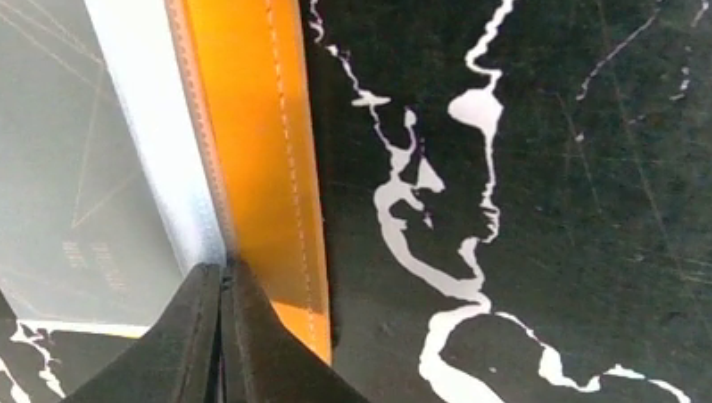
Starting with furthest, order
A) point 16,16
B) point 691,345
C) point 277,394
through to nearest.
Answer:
point 691,345, point 16,16, point 277,394

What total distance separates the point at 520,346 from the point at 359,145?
0.164 ft

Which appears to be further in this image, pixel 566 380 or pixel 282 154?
pixel 566 380

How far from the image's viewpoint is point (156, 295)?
15.2 cm

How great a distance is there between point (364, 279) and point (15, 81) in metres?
0.070

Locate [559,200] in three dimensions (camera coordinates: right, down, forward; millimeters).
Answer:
(29, 0, 118)

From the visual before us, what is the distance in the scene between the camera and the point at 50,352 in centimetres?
20.4

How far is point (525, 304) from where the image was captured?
136 millimetres

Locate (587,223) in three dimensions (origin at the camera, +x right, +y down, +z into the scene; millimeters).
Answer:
(33, 3, 119)

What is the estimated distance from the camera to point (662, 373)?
0.453 feet

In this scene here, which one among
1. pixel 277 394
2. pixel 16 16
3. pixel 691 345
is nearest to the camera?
pixel 277 394

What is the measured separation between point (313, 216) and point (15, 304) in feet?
0.261

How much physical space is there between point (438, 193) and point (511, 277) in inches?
0.80

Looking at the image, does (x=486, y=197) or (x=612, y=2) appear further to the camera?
(x=486, y=197)

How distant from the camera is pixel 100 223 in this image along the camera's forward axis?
0.138 meters

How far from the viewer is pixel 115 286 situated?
153 mm

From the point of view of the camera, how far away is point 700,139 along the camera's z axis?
105mm

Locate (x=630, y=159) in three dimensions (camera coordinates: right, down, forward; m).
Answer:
(0.036, -0.006, 0.110)

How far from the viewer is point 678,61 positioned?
98 millimetres

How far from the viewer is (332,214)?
0.438 feet

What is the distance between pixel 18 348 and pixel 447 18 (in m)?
0.166

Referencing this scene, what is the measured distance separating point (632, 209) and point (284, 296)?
6.2cm
